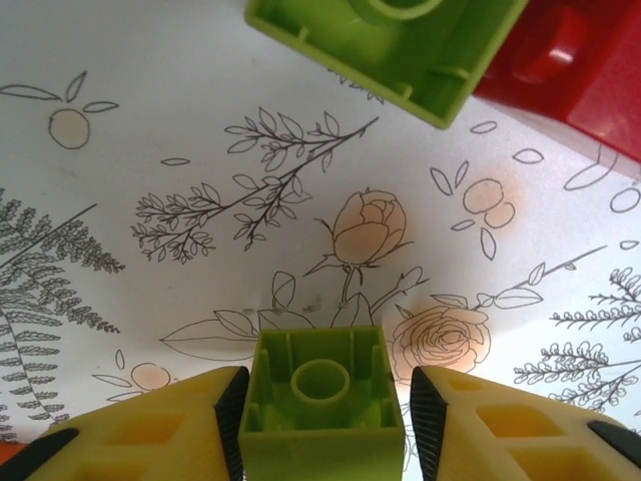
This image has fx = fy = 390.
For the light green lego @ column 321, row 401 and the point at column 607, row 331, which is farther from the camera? The point at column 607, row 331 is the more distant one.
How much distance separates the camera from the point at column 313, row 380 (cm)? Maybe 8.9cm.
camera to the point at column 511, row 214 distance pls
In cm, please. Its depth is about 8.7cm.
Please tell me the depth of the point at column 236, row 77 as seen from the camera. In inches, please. 2.9in or so.
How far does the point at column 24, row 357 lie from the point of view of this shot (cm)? 10.3cm or so.
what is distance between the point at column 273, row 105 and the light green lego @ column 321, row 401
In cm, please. It's about 6.1cm.
